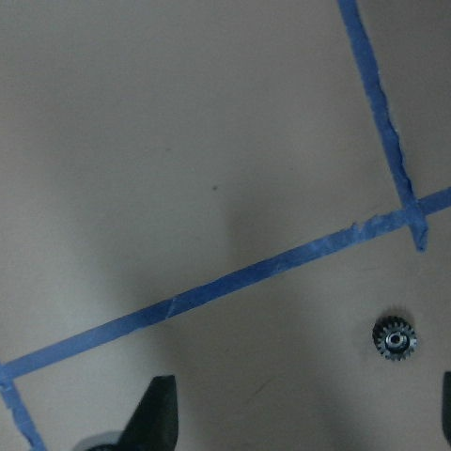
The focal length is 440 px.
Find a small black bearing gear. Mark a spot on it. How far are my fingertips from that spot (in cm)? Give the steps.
Where the fingertips would meet: at (306, 383), depth ~ 16.0 cm
Small black bearing gear: at (395, 337), depth ~ 24.0 cm
Forward = object depth - fingertip depth = 24.0 - 16.0 = 8.0 cm
Right of the fingertips ~ 5.5 cm
Down from the fingertips ~ 0.3 cm
Straight-line distance = sqrt(forward**2 + right**2 + down**2) = sqrt(8.0**2 + 5.5**2 + 0.3**2) = 9.7 cm
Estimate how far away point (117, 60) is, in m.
0.22
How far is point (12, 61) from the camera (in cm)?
21.7
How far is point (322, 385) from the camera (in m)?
0.24
